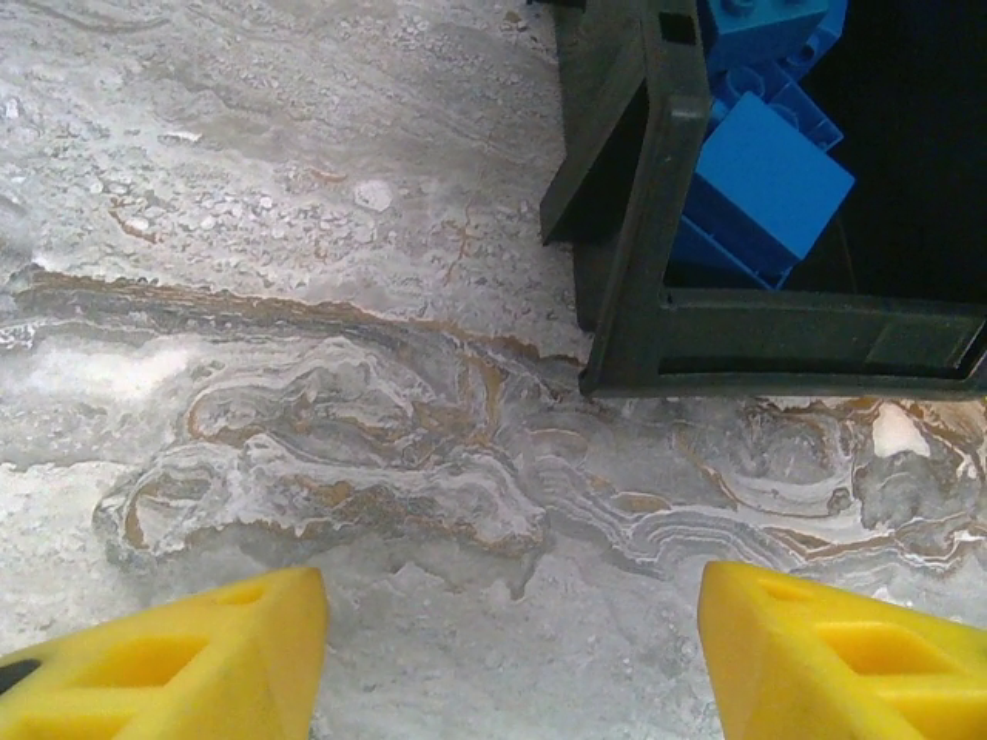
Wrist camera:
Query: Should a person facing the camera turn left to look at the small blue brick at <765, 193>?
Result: yes
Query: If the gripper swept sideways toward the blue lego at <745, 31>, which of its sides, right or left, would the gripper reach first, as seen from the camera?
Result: left
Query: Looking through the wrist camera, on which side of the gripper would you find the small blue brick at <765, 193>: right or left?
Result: right
